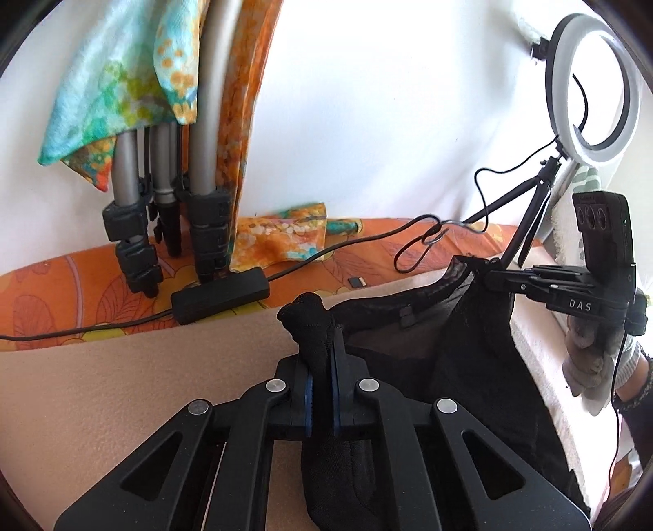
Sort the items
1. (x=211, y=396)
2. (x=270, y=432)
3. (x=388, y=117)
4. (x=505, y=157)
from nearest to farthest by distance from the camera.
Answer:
(x=270, y=432)
(x=211, y=396)
(x=388, y=117)
(x=505, y=157)

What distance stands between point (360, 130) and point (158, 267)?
18.7cm

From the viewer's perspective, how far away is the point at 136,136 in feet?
0.25

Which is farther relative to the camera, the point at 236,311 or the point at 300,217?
the point at 300,217

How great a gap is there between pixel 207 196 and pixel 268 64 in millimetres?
102

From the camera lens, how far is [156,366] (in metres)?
0.11

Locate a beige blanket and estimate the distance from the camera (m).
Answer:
[122, 388], 0.095 m

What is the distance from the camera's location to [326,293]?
0.18 m

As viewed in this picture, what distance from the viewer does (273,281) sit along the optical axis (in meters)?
0.17

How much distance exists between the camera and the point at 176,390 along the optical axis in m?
0.11

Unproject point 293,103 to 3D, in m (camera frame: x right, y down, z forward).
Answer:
(-0.021, -0.123, 0.152)

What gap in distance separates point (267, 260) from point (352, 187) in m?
0.11

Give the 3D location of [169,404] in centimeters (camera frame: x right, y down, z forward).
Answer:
(-8.0, 7.0, 10.1)

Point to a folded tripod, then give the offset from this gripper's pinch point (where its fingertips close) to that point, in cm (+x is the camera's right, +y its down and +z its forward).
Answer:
(163,204), offset (-8.6, -7.1, -1.7)

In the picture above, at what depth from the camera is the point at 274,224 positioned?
194 millimetres

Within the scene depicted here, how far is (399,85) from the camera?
6.37 inches

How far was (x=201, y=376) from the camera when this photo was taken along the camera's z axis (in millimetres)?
117

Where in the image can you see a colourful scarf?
(122, 82)

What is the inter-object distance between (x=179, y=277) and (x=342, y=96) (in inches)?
7.19

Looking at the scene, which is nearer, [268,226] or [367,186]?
[268,226]

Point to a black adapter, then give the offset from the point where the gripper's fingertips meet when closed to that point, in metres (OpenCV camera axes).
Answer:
(220, 294), offset (-0.062, -0.021, 0.015)

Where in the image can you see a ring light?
(591, 82)
